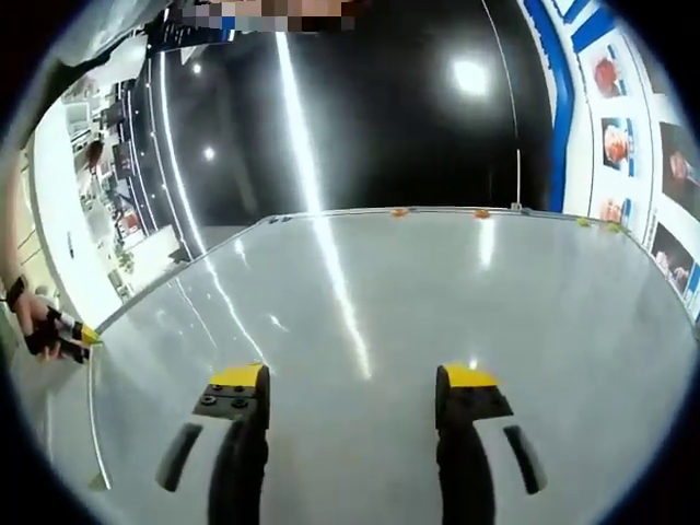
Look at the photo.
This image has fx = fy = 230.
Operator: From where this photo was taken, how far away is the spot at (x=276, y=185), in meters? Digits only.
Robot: 2.476
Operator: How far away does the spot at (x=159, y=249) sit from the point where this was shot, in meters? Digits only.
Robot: 4.239
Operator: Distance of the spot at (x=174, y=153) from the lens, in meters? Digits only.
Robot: 3.014
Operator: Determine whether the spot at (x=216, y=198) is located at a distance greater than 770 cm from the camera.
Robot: No.
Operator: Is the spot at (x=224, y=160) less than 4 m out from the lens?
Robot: Yes.
